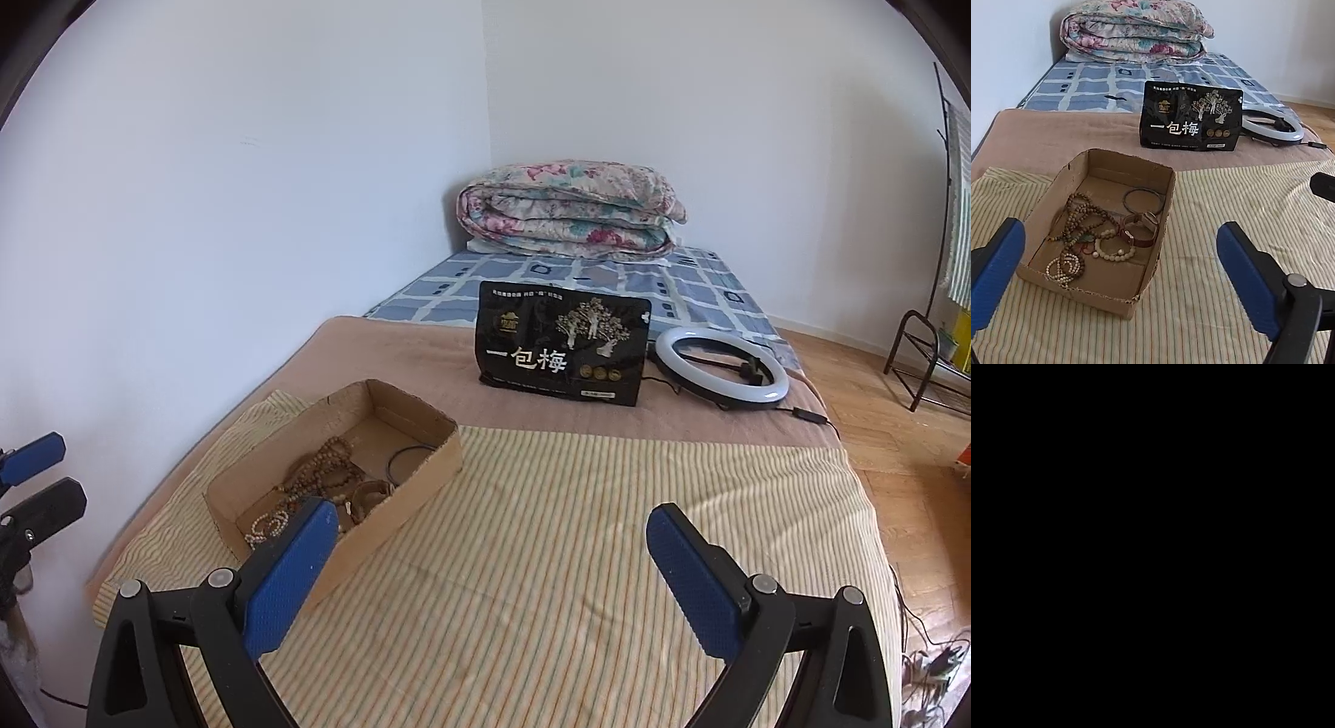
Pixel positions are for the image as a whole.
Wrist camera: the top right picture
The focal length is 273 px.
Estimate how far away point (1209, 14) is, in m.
1.564
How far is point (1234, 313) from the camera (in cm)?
28.6
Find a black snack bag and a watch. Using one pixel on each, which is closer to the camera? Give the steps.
Black snack bag: pixel (1189, 123), depth ~ 59.4 cm
Watch: pixel (1144, 226), depth ~ 41.4 cm
Comparison: 41.4 < 59.4
Closer to the camera: watch
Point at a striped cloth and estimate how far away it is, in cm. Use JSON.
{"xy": [1199, 283], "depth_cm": 33.1}
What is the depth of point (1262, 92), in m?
1.055
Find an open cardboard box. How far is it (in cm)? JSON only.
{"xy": [1161, 180], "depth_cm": 46.9}
